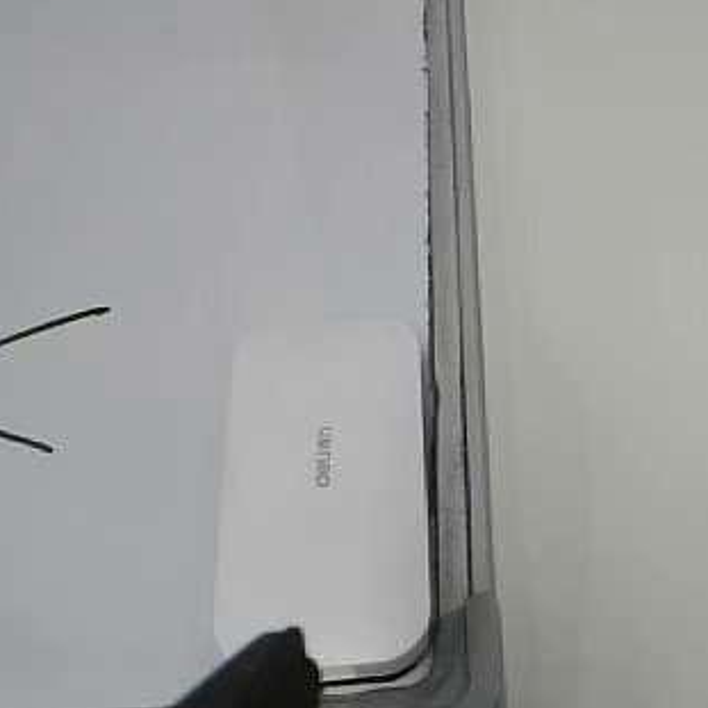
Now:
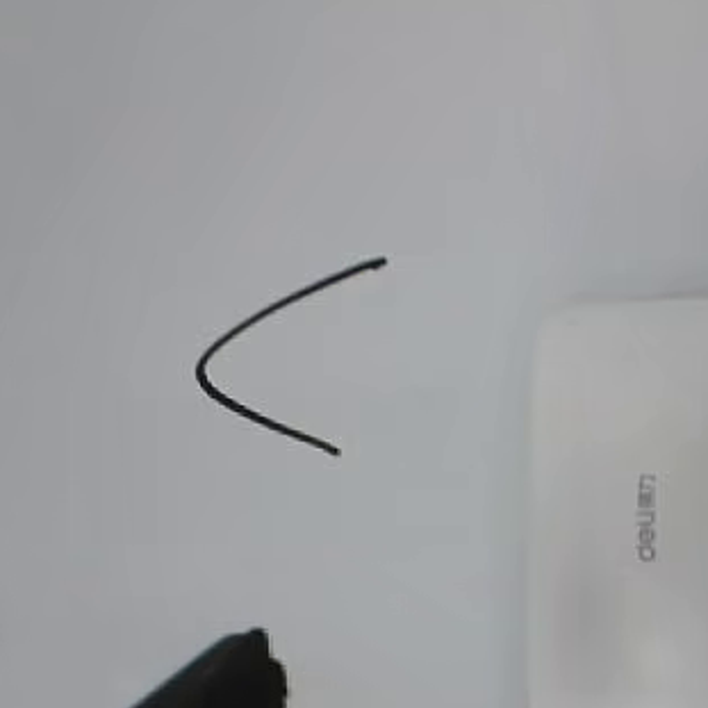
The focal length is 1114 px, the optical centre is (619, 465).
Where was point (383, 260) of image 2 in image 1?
[106, 308]
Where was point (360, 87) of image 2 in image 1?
[97, 190]
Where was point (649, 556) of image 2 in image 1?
[325, 483]
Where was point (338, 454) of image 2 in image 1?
[51, 451]
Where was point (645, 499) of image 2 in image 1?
[323, 443]
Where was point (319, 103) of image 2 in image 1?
[58, 199]
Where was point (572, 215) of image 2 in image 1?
[276, 280]
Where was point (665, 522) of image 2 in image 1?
[339, 462]
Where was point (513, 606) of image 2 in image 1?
[207, 562]
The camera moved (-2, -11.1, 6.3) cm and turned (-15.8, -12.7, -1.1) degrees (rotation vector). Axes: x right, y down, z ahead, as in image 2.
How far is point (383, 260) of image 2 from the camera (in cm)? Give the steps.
In image 1: (106, 308)
Lens distortion: small
Corrected for the turn = (106, 308) rotated by (15.8, 12.7, 1.1) degrees = (361, -10)
Disparity in y = -10 - 260 = -270 px
Pixels from centre = -10 - 465 = -475 px
Depth = (focal length * move down - pixels from centre * move ahead) / disparity = (1114 * (-11.1) - (-475) * 6.3) / (-270) = (-12365.4 - (-2992.5)) / (-270) = -9372.9 / (-270) = 34.7 cm
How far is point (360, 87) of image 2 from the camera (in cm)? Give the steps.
In image 1: (97, 190)
Lens distortion: small
Corrected for the turn = (97, 190) rotated by (15.8, 12.7, 1.1) degrees = (343, -141)
Disparity in y = -141 - 87 = -228 px
Pixels from centre = -141 - 465 = -606 px
Depth = (focal length * move down - pixels from centre * move ahead) / disparity = (1114 * (-11.1) - (-606) * 6.3) / (-228) = (-12365.4 - (-3817.8)) / (-228) = -8547.6 / (-228) = 37.5 cm
